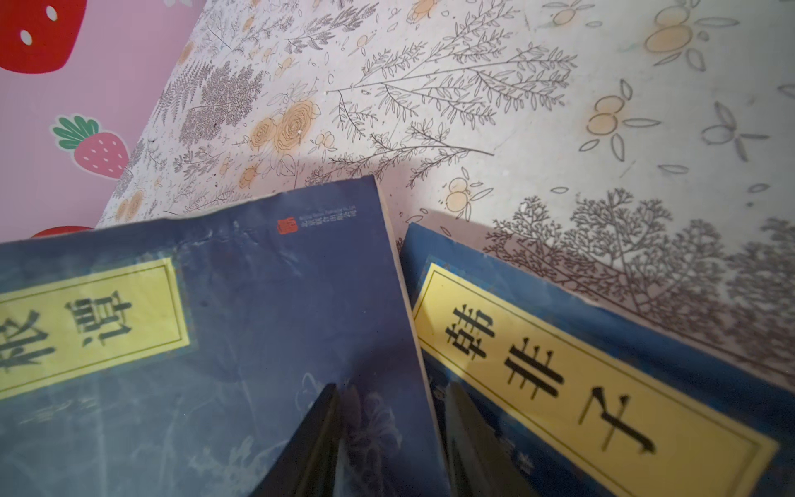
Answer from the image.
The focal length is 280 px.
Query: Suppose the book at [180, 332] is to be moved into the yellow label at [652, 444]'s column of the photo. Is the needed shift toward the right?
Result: Yes.
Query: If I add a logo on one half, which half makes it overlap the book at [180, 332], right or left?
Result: Left.
